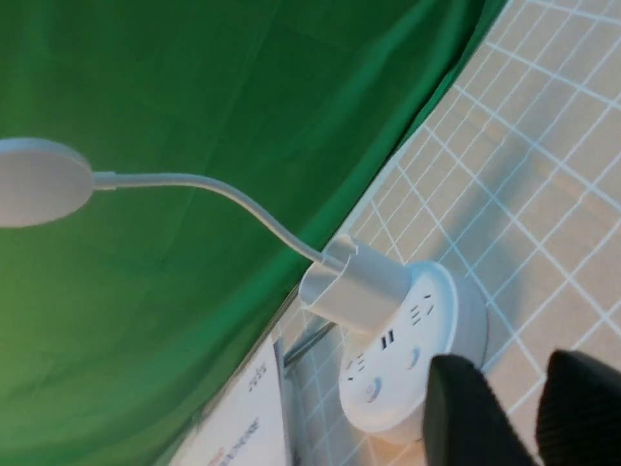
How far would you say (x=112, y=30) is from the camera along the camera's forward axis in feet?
1.922

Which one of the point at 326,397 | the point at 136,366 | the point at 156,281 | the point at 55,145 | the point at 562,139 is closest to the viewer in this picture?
the point at 55,145

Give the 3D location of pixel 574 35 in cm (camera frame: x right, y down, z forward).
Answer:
(20.2, -15.1, 46.2)

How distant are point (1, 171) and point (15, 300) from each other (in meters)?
0.446

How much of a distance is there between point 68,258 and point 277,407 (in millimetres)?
338

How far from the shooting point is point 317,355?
23.19 inches

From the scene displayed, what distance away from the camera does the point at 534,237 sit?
1.301 feet

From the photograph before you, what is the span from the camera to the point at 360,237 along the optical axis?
62.6 cm

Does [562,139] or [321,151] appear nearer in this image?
[562,139]

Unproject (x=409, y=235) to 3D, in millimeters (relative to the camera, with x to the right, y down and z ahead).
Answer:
(90, 2, 542)

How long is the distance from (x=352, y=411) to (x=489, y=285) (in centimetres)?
13.4

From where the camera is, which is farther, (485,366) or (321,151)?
(321,151)

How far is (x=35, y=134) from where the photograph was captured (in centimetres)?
62.8

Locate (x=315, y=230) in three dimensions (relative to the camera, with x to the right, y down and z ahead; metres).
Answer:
(0.006, -0.003, 0.682)

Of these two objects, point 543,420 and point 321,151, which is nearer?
point 543,420

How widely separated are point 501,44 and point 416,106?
0.345ft

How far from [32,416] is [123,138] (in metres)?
0.434

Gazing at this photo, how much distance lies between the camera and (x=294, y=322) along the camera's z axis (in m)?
0.671

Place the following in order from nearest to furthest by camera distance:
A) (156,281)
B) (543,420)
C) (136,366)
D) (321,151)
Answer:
(543,420)
(321,151)
(156,281)
(136,366)

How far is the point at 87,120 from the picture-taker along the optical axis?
0.622 metres

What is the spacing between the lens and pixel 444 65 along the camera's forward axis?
609 millimetres

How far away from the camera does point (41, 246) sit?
68.6 cm

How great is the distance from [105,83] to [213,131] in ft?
0.391
